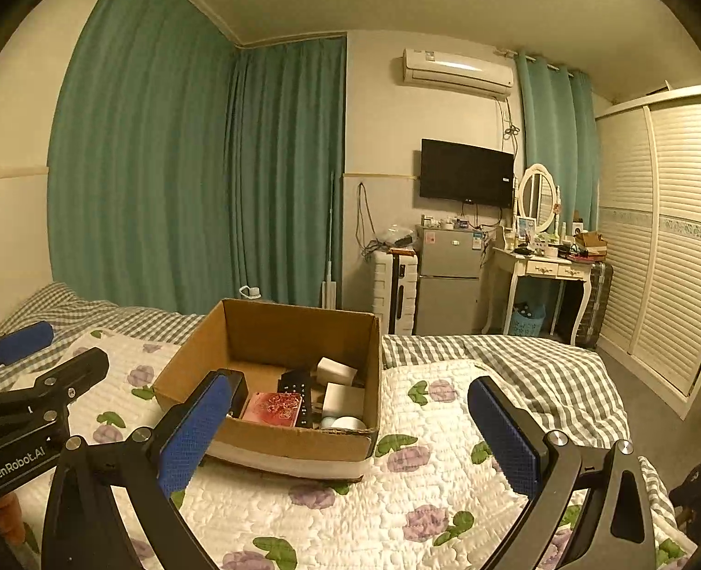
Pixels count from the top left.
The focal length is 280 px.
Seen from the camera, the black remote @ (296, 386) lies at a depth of 36 cm.
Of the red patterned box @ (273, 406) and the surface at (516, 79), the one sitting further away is the surface at (516, 79).
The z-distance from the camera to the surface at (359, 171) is 203 cm.
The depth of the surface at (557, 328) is 197 cm.
